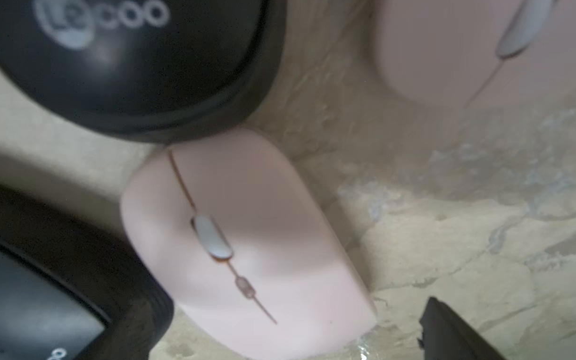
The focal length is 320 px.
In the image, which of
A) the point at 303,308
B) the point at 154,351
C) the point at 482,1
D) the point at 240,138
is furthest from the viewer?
the point at 154,351

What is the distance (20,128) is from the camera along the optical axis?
0.300ft

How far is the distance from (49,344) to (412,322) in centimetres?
15.1

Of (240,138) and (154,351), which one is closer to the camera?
(240,138)

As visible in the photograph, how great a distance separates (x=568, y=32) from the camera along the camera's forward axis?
68 mm

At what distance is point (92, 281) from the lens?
4.09 inches

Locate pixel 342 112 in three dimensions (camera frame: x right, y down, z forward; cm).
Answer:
(1.7, -2.0, 9.5)

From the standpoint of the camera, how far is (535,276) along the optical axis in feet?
0.492

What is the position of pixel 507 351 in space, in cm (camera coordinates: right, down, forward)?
(12.3, 8.9, 18.8)

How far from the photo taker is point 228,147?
8.7cm

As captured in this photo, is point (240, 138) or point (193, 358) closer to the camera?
point (240, 138)

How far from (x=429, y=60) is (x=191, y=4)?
53 millimetres

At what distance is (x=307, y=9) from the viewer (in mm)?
78

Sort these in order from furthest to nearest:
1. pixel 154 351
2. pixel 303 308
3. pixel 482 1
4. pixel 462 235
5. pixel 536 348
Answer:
pixel 536 348 > pixel 154 351 > pixel 462 235 > pixel 303 308 > pixel 482 1

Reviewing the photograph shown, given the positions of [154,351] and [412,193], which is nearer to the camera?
[412,193]

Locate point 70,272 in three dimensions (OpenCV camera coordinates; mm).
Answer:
(-67, 26, 100)

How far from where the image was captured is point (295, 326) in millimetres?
113

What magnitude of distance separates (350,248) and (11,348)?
11.6cm

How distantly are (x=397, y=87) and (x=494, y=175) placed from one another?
0.201ft

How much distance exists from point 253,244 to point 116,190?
5.1 cm

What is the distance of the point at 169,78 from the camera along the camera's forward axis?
0.184 feet

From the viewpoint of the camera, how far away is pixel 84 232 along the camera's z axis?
110 millimetres

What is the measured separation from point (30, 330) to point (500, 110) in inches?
6.19
